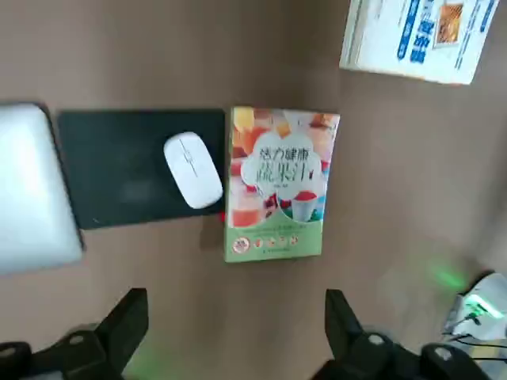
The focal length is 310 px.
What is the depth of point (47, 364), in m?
0.093
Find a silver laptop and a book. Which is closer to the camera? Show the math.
Silver laptop: at (40, 235), depth ≈ 39.9 cm
Book: at (280, 148), depth ≈ 47.3 cm
Compare the depths: 39.9 < 47.3
Answer: silver laptop
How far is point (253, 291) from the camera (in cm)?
58.4
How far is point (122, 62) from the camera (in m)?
0.364
